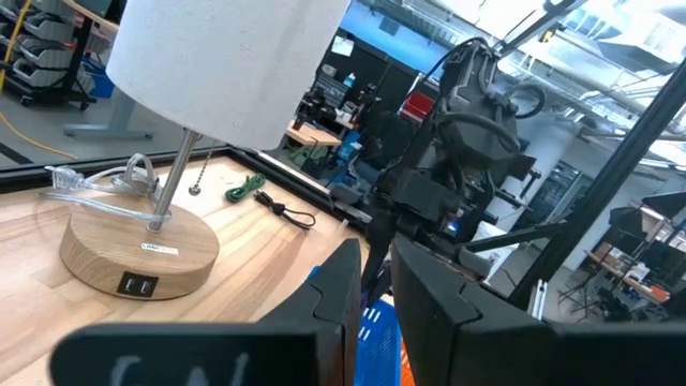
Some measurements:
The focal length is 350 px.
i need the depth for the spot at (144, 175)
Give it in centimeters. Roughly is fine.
The spot at (144, 175) sits 39 centimeters from the camera.
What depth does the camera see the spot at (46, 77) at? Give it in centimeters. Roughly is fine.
The estimated depth of the spot at (46, 77) from the camera is 246 centimeters.
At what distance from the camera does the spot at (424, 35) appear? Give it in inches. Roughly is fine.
From where the picture was taken, the spot at (424, 35) is about 179 inches away.
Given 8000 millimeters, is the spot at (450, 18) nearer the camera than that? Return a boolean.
true
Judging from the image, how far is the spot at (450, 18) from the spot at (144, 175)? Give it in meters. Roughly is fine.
The spot at (450, 18) and the spot at (144, 175) are 4.89 meters apart.
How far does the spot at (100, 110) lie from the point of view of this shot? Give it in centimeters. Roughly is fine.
In this image, the depth of the spot at (100, 110) is roughly 297 centimeters.
